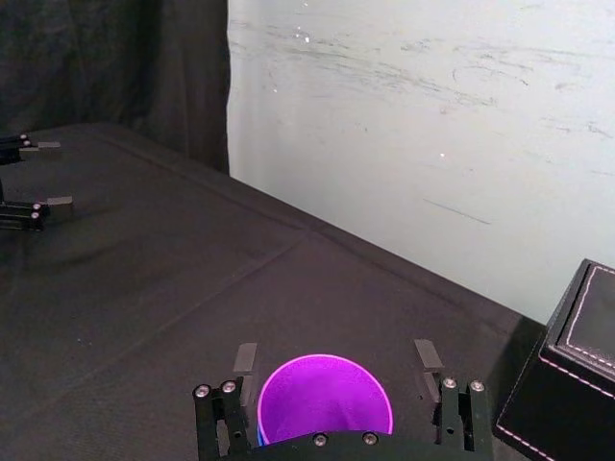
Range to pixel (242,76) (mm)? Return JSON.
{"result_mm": 870}
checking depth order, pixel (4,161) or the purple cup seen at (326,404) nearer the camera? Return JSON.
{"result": "purple cup seen at (326,404)"}
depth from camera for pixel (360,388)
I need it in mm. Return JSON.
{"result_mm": 220}
